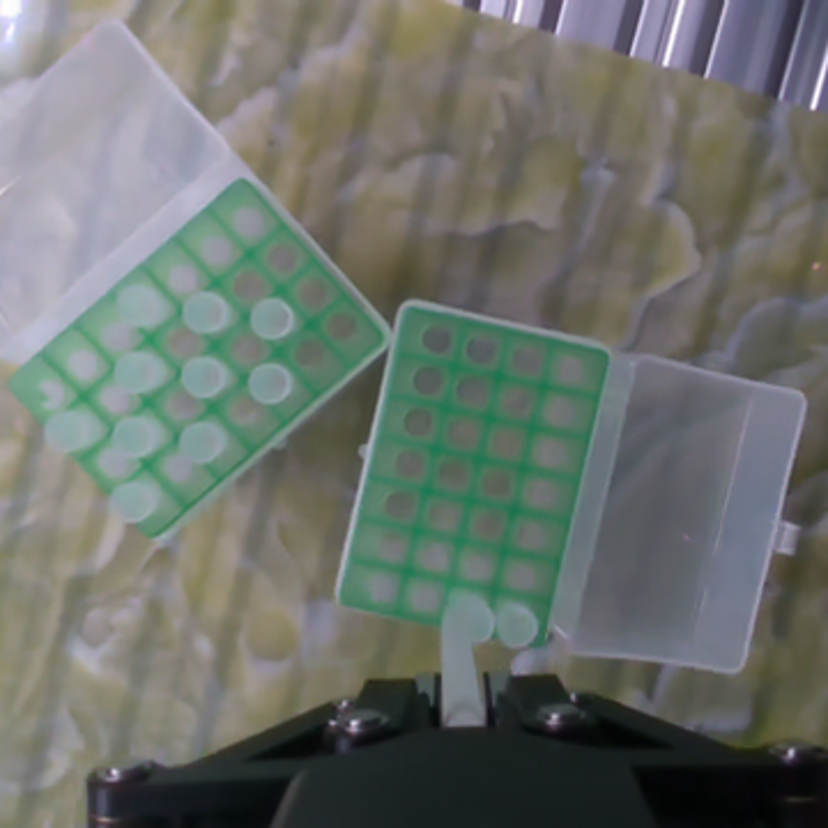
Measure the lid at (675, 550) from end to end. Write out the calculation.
Physical size ≈ 14.0 cm
Opposite edges: (650, 658), (717, 374)
Size in pixels = √((717 - 650)² + (658 - 374)²) = 292 px
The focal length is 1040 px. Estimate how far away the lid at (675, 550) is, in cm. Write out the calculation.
Depth = focal length × physical size / size in pixels = 1040 × 14.0 / 292 = 49.9 cm
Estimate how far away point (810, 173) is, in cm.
54.1
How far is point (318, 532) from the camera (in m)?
0.542
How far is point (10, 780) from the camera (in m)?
0.543
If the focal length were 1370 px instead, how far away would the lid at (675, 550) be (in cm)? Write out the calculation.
Depth = focal length × physical size / size in pixels = 1370 × 14.0 / 292 = 65.7 cm
